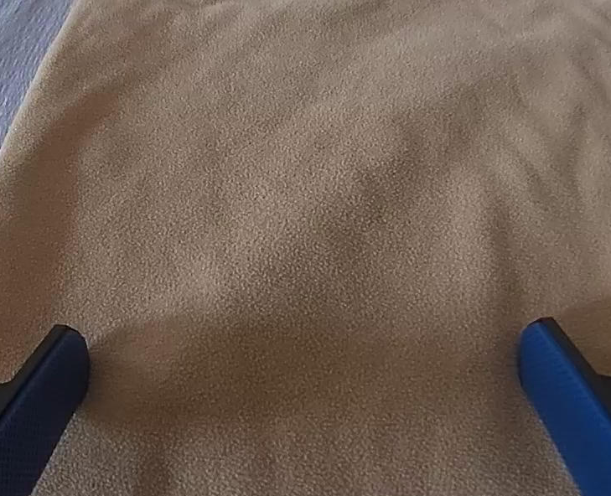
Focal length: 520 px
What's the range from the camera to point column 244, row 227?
131mm
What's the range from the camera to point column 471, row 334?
118mm
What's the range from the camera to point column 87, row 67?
156mm
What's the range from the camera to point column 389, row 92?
153mm
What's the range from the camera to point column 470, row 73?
158mm
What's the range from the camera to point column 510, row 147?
144mm
